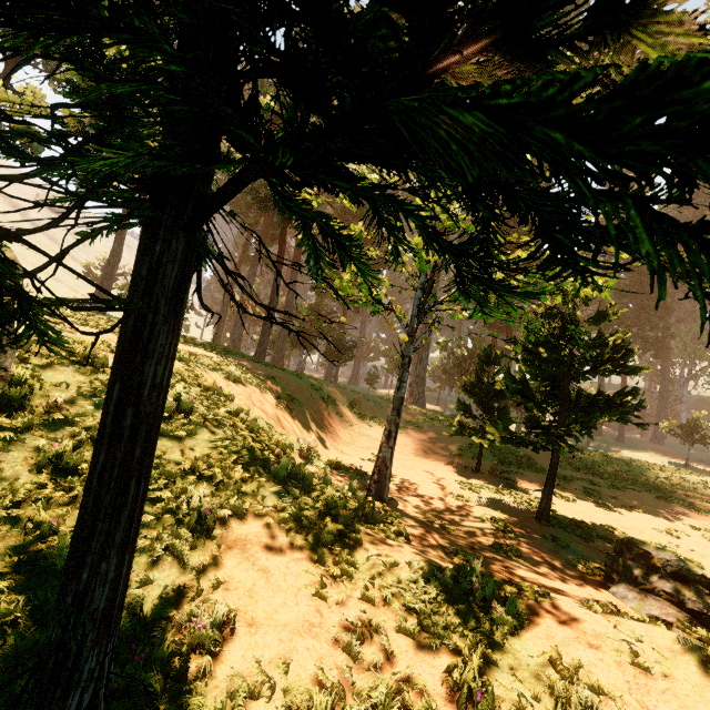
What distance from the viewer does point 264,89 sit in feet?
71.2

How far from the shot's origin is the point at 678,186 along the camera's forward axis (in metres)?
1.30

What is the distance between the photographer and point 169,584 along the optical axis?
4711mm

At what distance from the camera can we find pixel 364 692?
388cm

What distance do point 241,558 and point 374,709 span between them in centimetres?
264

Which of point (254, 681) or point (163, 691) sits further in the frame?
point (254, 681)

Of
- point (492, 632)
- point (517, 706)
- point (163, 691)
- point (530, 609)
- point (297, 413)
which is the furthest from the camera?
point (297, 413)

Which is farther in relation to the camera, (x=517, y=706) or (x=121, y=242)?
(x=121, y=242)

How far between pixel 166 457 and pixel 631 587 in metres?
10.0

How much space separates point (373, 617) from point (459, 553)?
3720mm

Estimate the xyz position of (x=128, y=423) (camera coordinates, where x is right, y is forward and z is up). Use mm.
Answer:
(-1688, 2641, -507)

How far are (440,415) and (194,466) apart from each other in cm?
2516

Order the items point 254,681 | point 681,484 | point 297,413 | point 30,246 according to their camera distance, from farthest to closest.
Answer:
point 681,484
point 297,413
point 254,681
point 30,246

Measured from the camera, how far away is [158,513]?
5578 millimetres

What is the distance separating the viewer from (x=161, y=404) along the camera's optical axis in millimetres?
2816

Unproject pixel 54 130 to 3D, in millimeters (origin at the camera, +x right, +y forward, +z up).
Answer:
(-3337, 3947, 2498)

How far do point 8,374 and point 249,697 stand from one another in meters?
5.82

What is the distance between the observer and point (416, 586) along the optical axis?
577 centimetres

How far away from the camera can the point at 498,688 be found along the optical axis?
14.2ft

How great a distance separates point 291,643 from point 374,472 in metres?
6.40

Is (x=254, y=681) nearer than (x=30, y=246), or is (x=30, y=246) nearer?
(x=30, y=246)

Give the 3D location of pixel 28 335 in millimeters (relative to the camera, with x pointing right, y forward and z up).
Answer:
(-1575, 1711, 94)

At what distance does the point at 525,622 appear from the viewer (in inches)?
213
